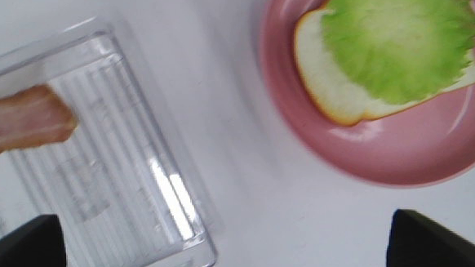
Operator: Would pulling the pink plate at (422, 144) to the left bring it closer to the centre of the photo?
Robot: Yes
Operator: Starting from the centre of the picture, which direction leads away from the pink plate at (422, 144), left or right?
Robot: Left
